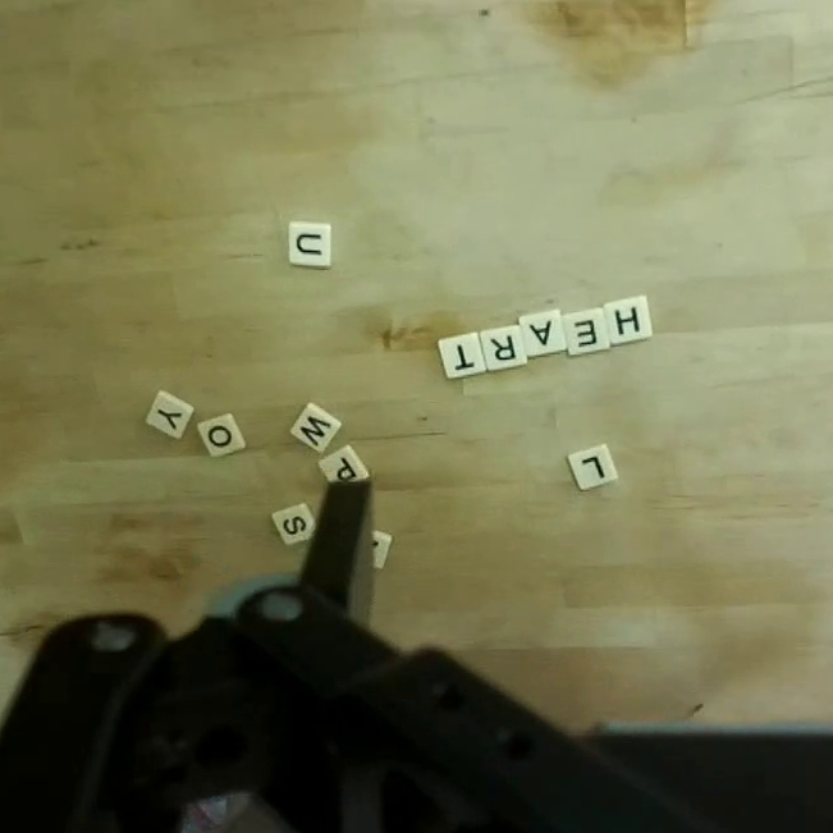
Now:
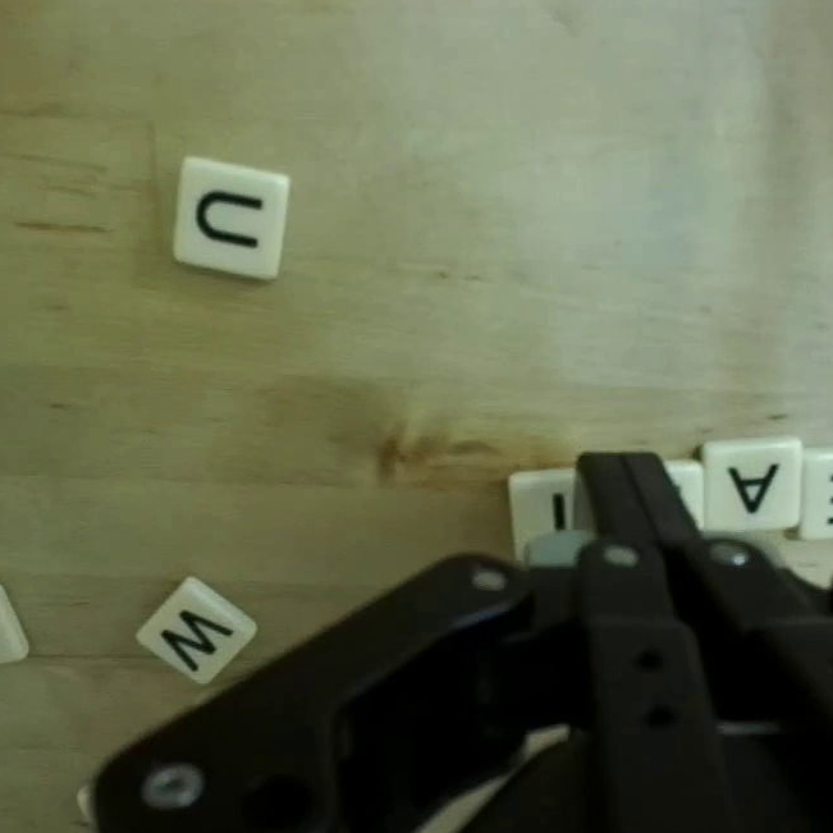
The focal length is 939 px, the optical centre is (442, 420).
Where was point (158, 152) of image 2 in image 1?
[279, 222]
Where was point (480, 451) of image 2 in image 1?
[425, 331]
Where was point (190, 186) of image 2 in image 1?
[292, 233]
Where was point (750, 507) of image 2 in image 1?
[543, 342]
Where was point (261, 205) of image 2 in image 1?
[320, 237]
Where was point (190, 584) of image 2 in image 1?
[309, 405]
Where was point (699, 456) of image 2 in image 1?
[517, 322]
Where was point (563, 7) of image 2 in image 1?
[425, 145]
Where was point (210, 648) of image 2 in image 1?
[322, 433]
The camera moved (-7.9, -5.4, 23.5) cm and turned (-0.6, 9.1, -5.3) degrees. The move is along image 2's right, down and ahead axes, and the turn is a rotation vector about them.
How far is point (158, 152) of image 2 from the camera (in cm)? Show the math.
In image 1: (279, 222)
Lens distortion: small
With the camera's turn undone = (279, 222) rotated by (0.6, -9.1, 5.3) degrees = (140, 182)
Parallax in y = 182 - 152 = 30 px
Pixels from centre = 182 - 420 = -238 px
Depth = (focal length · move down - pixels from centre · move ahead) / parallax = (939 · (-5.4) - (-238) · 23.5) / 30 = (-5070.6 - (-5593)) / 30 = 522.4 / 30 = 17.4 cm
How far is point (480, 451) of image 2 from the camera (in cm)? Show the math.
In image 1: (425, 331)
Lens distortion: small
With the camera's turn undone = (425, 331) rotated by (0.6, -9.1, 5.3) degrees = (283, 311)
Parallax in x = 283 - 480 = -197 px
Pixels from centre = 283 - 442 = -159 px
Depth = (focal length · move right - pixels from centre · move ahead) / parallax = (939 · (-7.9) - (-159) · 23.5) / (-197) = (-7418.1 - (-3736.5)) / (-197) = -3681.6 / (-197) = 18.7 cm
